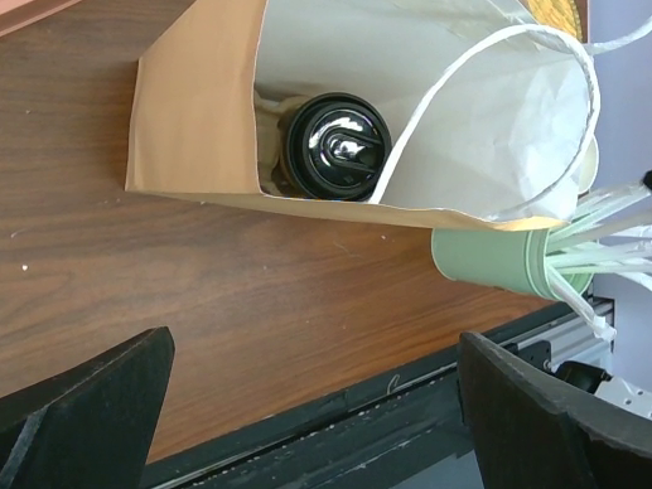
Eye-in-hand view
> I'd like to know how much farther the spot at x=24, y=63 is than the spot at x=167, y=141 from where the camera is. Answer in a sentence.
The front-to-back separation from the spot at x=167, y=141 back to the spot at x=24, y=63 is 67 millimetres.
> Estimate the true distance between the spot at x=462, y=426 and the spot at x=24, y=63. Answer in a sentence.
The actual distance between the spot at x=462, y=426 and the spot at x=24, y=63 is close to 401 millimetres.
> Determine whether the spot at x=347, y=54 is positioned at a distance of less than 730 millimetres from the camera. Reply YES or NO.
YES
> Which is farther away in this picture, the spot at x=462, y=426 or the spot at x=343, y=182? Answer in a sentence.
Between the spot at x=462, y=426 and the spot at x=343, y=182, the object deeper in the scene is the spot at x=343, y=182.
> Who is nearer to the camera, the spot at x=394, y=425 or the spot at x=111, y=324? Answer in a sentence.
Of the spot at x=394, y=425 and the spot at x=111, y=324, the one in front from the camera's view is the spot at x=111, y=324.
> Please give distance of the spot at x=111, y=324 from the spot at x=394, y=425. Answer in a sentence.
The straight-line distance between the spot at x=111, y=324 and the spot at x=394, y=425 is 358 millimetres.
